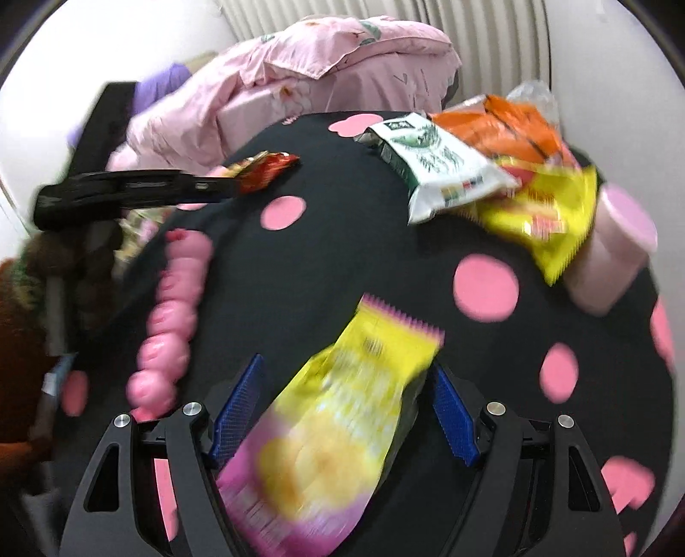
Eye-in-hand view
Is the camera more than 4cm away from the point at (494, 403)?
Yep.
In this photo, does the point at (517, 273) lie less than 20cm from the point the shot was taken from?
Yep.
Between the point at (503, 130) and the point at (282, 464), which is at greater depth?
point at (503, 130)
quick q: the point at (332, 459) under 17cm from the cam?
Yep.
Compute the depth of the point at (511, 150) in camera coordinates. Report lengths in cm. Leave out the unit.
16.3
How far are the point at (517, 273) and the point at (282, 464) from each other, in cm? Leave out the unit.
16.8
